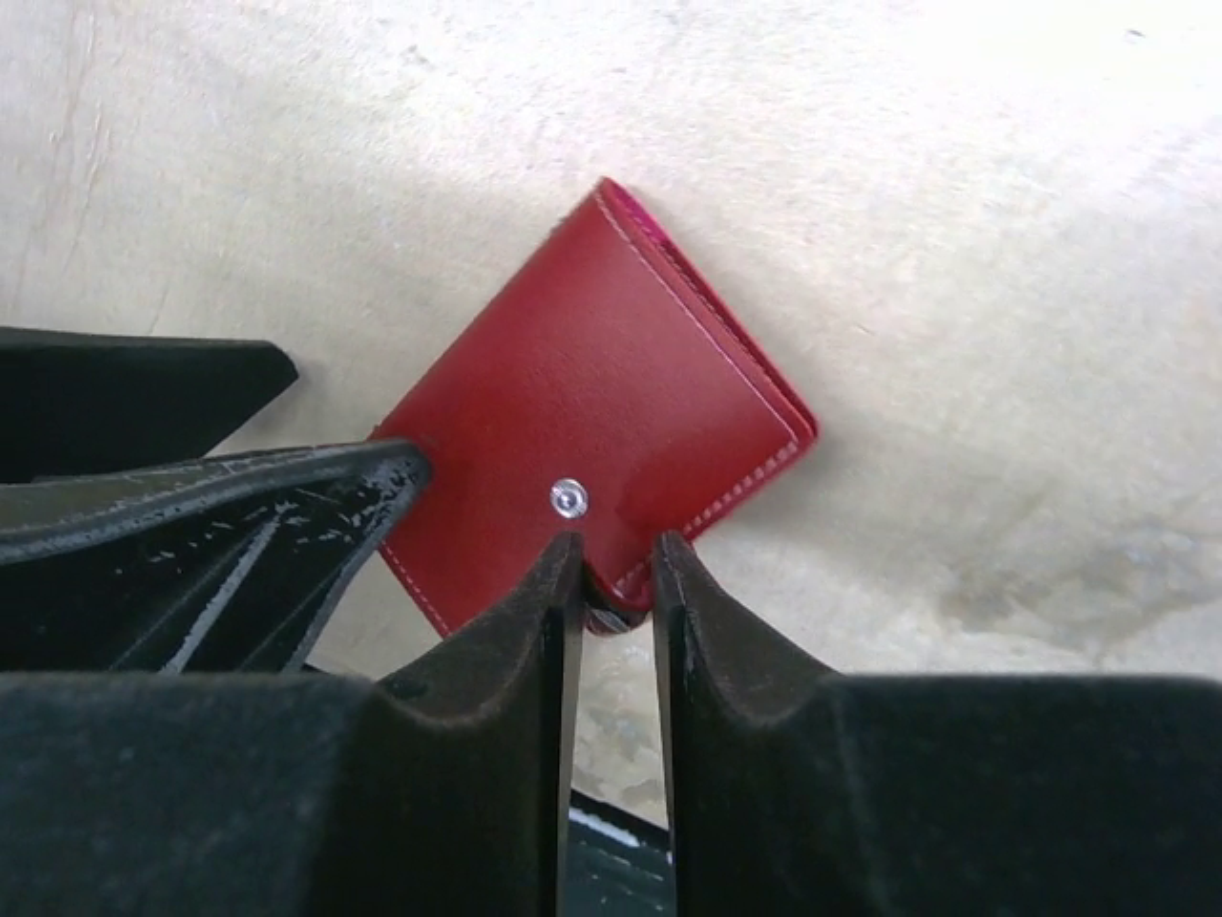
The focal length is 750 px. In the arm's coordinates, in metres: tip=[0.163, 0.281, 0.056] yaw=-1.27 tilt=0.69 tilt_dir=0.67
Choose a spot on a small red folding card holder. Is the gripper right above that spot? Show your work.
Small red folding card holder: pixel (604, 405)
Where the gripper would land: (642, 519)
Offset right in the picture ≈ -0.009 m
Offset up in the picture ≈ 0.025 m
Picture right, in the arm's axes = (cos(yaw), sin(yaw)) = (cos(-1.27), sin(-1.27)) = (0.296, -0.955)
Picture up, in the arm's axes = (-sin(yaw), cos(yaw)) = (0.955, 0.296)
Move = offset right · picture right + offset up · picture up = -0.009 · (0.296, -0.955) + 0.025 · (0.955, 0.296) = (0.021, 0.016) m
New position = tip + move = (0.163, 0.281) + (0.021, 0.016) = (0.184, 0.297) m
Length of the move = √(0.021² + 0.016²) = 0.026 m
Lined up (within 0.02 m)? 0.026 ≥ 0.02, so no
